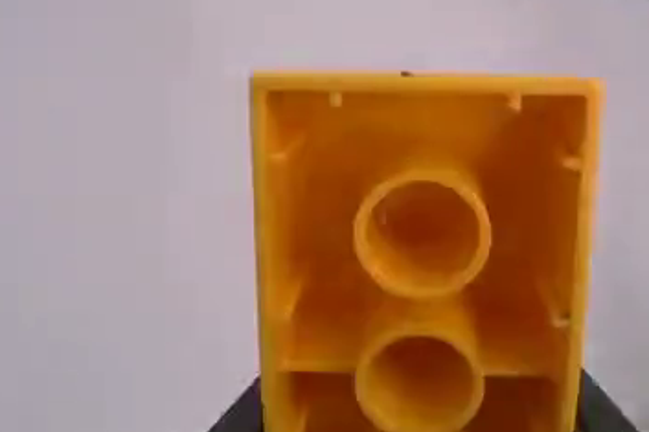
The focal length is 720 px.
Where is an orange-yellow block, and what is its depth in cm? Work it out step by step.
Position in the image: (423, 412)
Opposite edges: (260, 325), (581, 325)
Size in pixels = 581 - 260 = 321 px
Real size ≈ 3.3 cm
Depth = focal length * real size / size in pixels = 720 * 3.3 / 321 = 7.4 cm
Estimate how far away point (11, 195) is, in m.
0.294
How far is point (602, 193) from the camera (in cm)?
47.2
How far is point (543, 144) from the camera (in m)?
0.075
